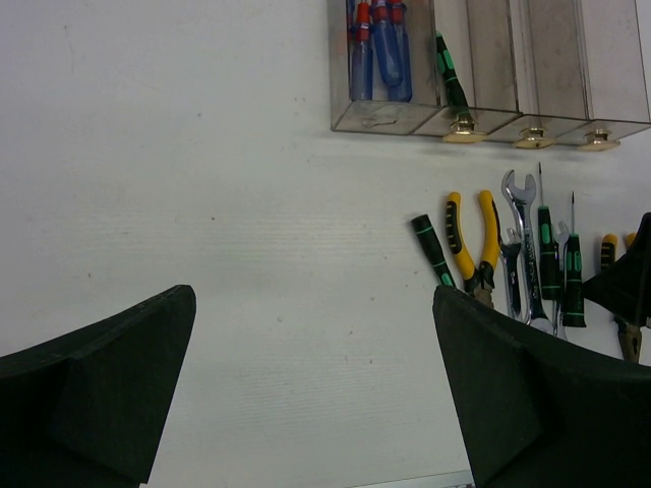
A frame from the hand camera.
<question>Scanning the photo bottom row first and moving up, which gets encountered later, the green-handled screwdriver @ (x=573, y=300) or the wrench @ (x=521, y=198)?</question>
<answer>The wrench</answer>
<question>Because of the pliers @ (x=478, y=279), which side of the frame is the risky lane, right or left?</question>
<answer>Right</answer>
